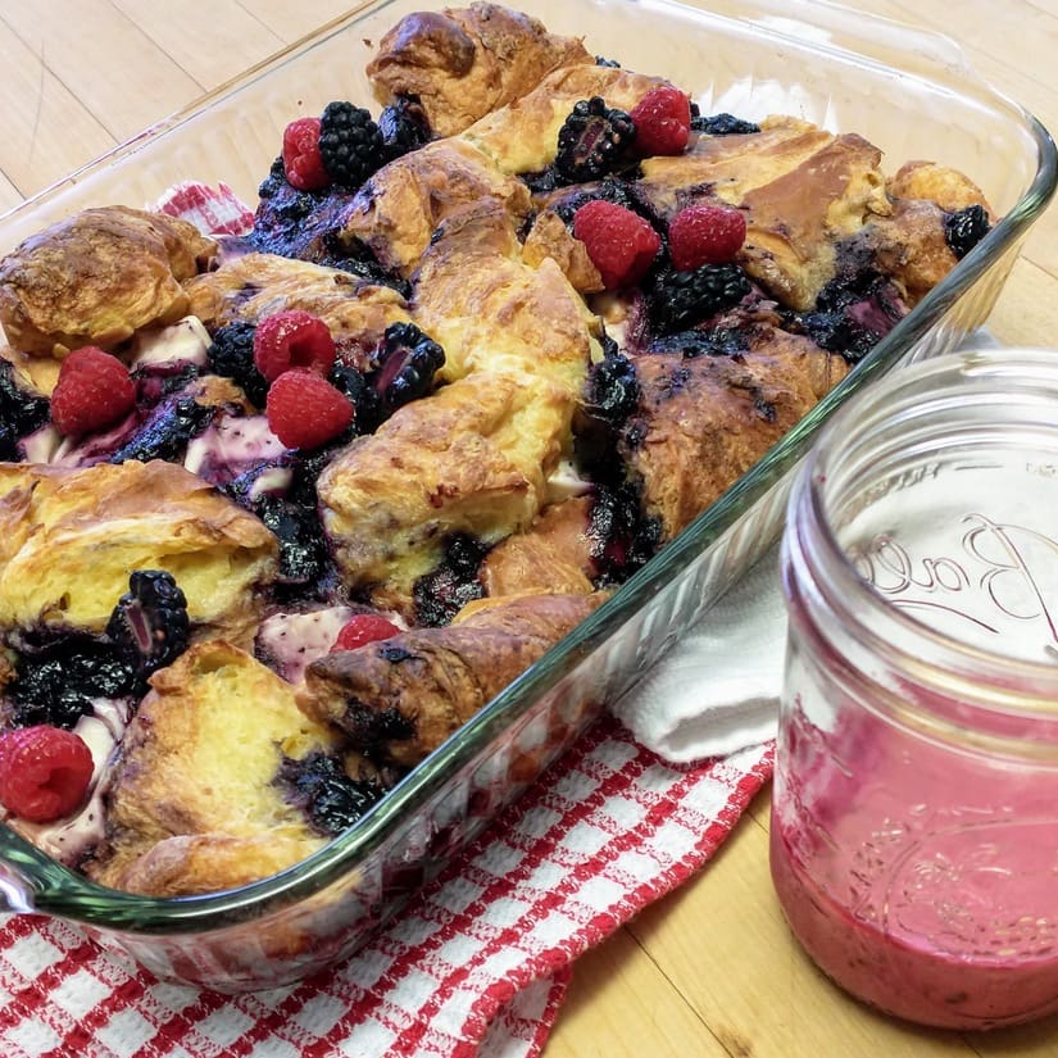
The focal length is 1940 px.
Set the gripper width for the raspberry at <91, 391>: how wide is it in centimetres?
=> 2 cm.
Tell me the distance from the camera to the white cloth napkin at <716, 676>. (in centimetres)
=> 44 cm.
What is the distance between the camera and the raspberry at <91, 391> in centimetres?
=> 46 cm.
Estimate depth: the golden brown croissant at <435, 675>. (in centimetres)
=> 39 cm.
